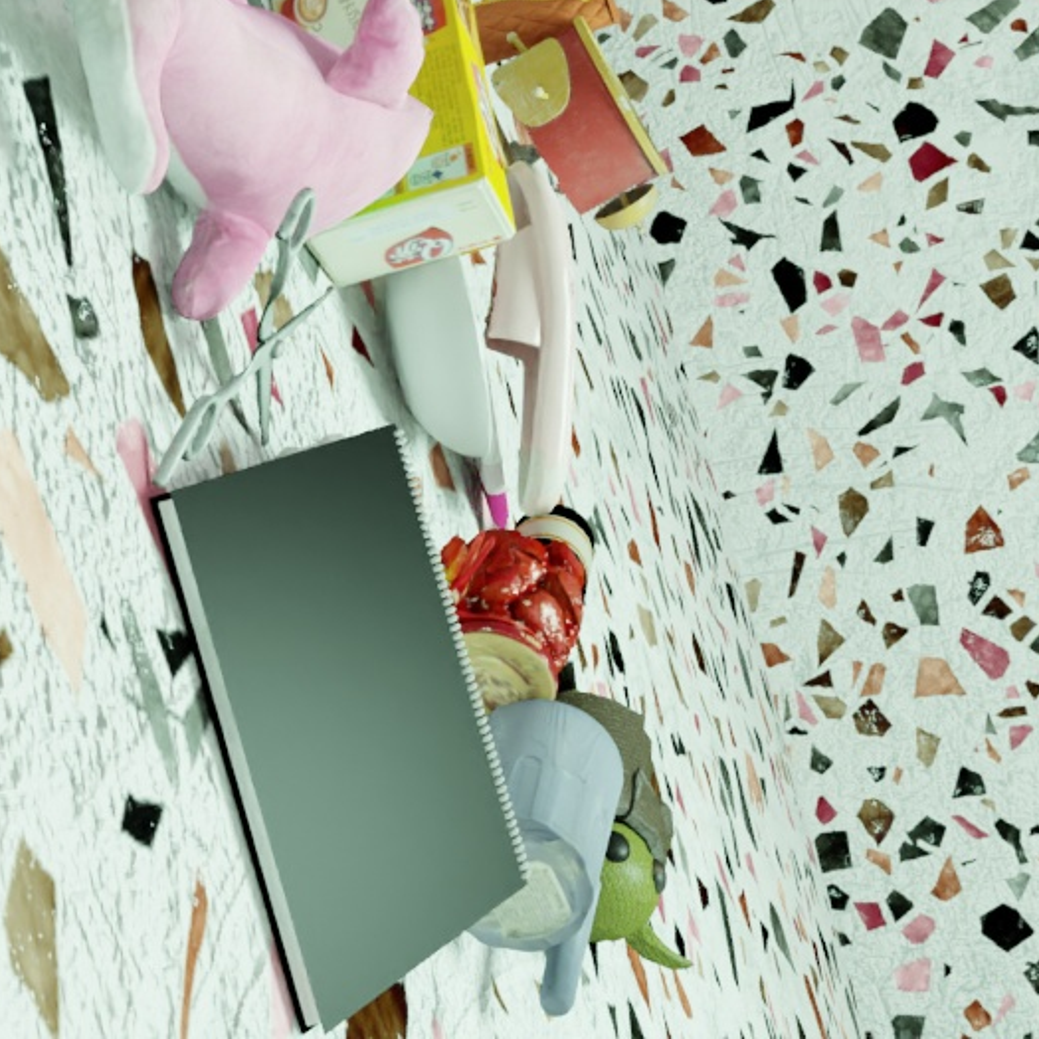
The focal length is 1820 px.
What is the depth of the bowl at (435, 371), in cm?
106.4
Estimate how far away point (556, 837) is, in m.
0.876
